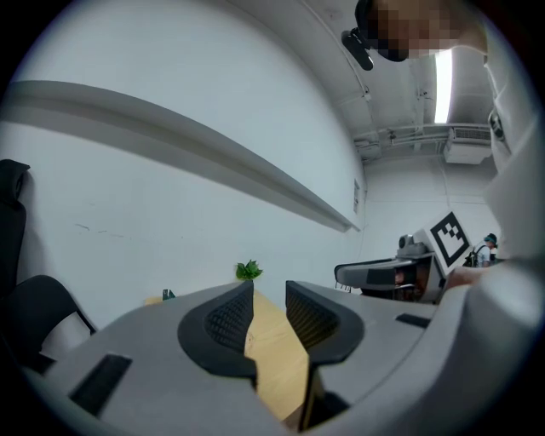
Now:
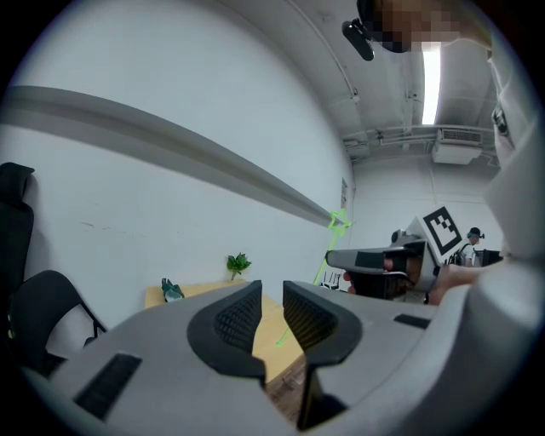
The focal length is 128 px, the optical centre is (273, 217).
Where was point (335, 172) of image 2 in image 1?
[347, 173]
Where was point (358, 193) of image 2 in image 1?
[370, 195]
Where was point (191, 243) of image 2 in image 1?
[196, 249]
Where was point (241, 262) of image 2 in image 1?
[251, 270]
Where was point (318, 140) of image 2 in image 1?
[331, 139]
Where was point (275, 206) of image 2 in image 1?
[288, 208]
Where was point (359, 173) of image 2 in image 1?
[371, 174]
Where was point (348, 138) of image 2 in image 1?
[359, 138]
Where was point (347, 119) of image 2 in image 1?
[358, 119]
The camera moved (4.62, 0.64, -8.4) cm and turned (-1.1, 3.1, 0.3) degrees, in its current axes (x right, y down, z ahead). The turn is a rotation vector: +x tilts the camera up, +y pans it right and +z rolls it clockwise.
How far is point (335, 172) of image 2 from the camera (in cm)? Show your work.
Match in image 1: (347, 173)
Lens distortion: too large to triangulate
Depth by eye: about 182.0 cm
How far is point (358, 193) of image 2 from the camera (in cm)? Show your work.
Match in image 1: (370, 195)
Lens distortion: too large to triangulate
Depth by eye: about 270.4 cm
